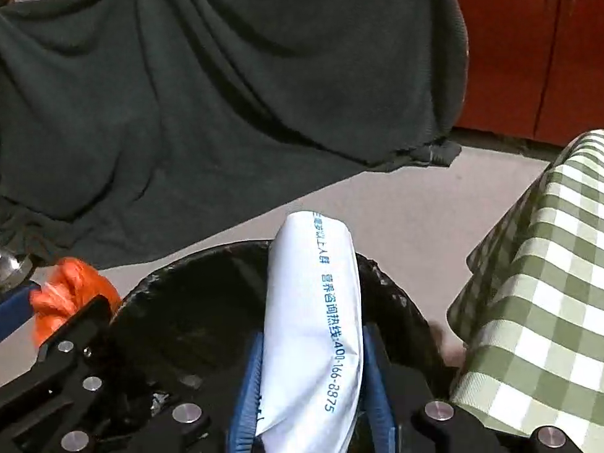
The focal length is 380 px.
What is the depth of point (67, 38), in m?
0.980
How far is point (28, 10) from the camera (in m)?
0.837
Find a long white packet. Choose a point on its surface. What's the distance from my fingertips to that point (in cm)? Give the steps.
Where the fingertips would meet: pixel (314, 351), depth ≈ 12.9 cm
Long white packet: pixel (311, 359), depth ≈ 10.3 cm
Ahead = object depth − fingertip depth = 10.3 − 12.9 = -2.6 cm
Right of the fingertips ≈ -0.1 cm
Down from the fingertips ≈ -0.5 cm
Straight-line distance = √(ahead² + right² + down²) = √((-2.6)² + (-0.1)² + (-0.5)²) = 2.6 cm
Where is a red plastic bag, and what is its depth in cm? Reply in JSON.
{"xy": [74, 284], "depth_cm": 16.1}
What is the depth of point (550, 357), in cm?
13.0
